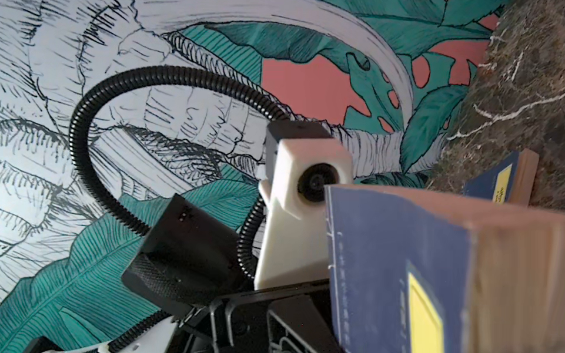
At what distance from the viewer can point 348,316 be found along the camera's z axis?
0.151 metres

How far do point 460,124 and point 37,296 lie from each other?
736 mm

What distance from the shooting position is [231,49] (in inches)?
27.11

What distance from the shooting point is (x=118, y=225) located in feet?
2.348

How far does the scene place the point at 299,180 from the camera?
189mm

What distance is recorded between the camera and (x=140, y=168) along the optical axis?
71.1 cm

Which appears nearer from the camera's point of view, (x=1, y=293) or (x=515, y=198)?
(x=515, y=198)

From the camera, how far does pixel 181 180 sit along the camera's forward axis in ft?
2.338

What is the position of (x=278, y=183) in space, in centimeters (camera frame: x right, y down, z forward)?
(0.0, 0.4, 19.3)

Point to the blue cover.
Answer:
(400,349)

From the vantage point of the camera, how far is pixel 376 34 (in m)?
0.687

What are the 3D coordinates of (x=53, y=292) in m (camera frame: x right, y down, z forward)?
(-0.364, 0.185, 0.728)

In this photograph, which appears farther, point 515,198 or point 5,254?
point 5,254

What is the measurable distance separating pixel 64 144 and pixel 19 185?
9.0 cm

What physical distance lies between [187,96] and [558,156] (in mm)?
541

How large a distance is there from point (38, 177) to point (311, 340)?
65.7 cm

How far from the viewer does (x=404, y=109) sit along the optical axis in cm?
69.6
